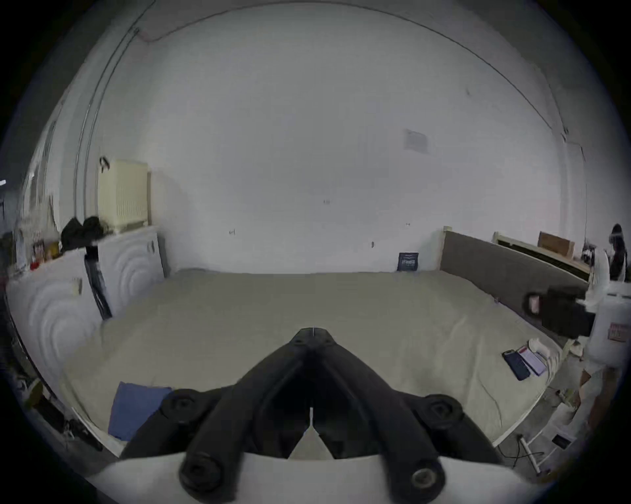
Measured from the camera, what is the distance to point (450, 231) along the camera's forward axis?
1.156 m

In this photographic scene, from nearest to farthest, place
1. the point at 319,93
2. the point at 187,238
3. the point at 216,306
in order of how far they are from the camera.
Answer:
the point at 216,306, the point at 319,93, the point at 187,238

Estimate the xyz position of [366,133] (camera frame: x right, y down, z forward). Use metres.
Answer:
(0.345, -0.814, 1.071)

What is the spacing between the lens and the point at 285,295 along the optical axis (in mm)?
903

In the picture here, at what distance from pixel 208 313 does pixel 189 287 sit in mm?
336

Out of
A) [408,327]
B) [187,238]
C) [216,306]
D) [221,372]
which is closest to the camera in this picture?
[221,372]

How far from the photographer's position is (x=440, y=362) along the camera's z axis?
0.436m

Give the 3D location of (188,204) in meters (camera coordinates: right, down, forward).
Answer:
(-0.928, -0.349, 1.122)

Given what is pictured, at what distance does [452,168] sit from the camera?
1.145 metres

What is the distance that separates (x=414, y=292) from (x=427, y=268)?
577 millimetres

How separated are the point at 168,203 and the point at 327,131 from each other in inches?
50.16

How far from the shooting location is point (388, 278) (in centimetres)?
114.2

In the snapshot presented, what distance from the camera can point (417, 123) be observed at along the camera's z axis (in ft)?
3.447

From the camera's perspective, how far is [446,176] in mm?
1161

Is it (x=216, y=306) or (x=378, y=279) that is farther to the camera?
(x=378, y=279)

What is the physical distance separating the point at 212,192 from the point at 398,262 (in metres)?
1.443

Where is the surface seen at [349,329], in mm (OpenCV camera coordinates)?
(122, 284, 640)

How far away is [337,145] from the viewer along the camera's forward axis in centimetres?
108.9

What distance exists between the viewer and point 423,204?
1.214 meters

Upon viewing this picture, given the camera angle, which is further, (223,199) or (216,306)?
(223,199)

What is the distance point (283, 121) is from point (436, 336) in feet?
4.710

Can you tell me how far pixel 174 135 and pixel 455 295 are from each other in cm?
216.5

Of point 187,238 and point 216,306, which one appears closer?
point 216,306
